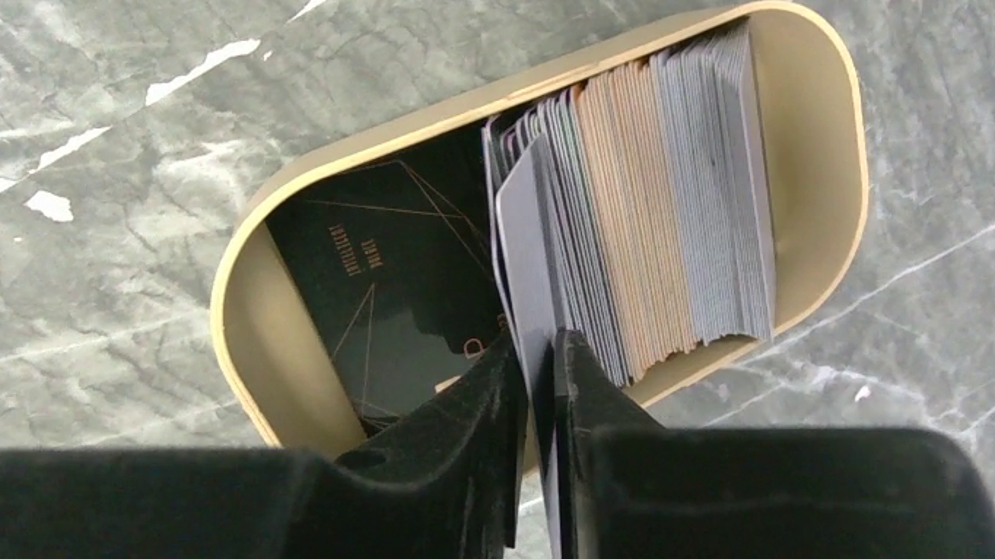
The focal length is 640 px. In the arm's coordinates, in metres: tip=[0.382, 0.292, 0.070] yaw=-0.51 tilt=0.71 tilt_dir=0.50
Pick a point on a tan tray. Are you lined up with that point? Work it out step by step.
Tan tray: at (275, 361)
Spot straight below the gripper: (487, 288)
Offset right in the image ≈ -0.059 m
Offset up in the image ≈ -0.010 m
Image right, in the arm's axes = (cos(yaw), sin(yaw)) = (cos(-0.51), sin(-0.51)) = (0.873, -0.488)
Image up, in the arm's axes = (-sin(yaw), cos(yaw)) = (0.488, 0.873)
Move = offset right × image right + offset up × image up = -0.059 × (0.873, -0.488) + (-0.010) × (0.488, 0.873) = (-0.056, 0.020) m
Goal = tip + move = (0.382, 0.292) + (-0.056, 0.020) = (0.326, 0.312) m
Distance to move = √((-0.056)² + 0.020²) = 0.059 m
Lined up (within 0.02 m)? 0.059 ≥ 0.02, so no
